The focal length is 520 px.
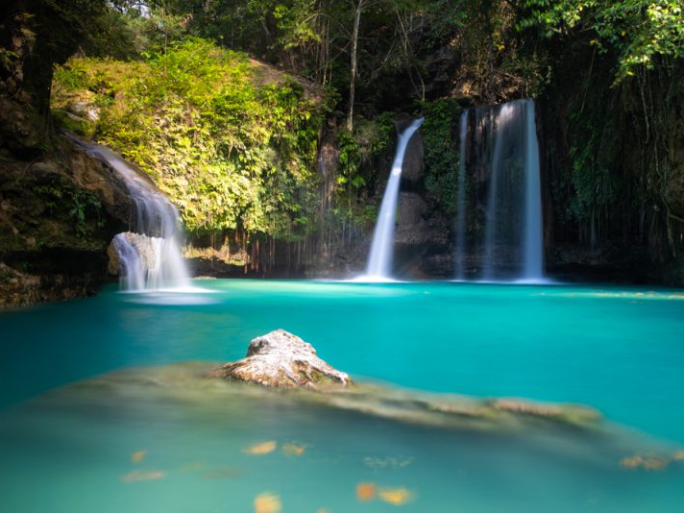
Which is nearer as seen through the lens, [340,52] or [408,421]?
[408,421]

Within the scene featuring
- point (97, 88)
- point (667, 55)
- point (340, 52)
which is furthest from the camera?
point (340, 52)

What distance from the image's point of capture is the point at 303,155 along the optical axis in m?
16.2

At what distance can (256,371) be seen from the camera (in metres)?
3.42

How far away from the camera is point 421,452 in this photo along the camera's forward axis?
229cm

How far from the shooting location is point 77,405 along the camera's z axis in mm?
2924

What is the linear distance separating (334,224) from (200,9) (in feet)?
44.8

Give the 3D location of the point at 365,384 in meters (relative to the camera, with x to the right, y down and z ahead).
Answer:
(0.16, 0.87, 3.54)

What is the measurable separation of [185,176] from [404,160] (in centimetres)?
675

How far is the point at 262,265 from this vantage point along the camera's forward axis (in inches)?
624

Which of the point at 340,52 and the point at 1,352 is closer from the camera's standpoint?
the point at 1,352

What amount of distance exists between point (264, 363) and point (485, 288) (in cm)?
994

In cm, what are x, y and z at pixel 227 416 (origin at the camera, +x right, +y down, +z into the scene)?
(-60, 84, 273)

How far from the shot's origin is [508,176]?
51.1 ft

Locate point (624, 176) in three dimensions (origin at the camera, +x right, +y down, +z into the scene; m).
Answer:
(6.95, -1.97, 12.88)

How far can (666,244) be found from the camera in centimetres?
1309

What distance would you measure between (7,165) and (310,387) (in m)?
6.69

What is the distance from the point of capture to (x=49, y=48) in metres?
8.33

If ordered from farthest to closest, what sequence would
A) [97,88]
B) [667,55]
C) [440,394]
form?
[97,88]
[667,55]
[440,394]

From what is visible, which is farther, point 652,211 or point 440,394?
point 652,211

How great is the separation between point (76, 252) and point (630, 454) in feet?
26.2

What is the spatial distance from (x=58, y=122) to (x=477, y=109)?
11501 millimetres

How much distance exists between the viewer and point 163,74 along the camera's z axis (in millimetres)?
14599
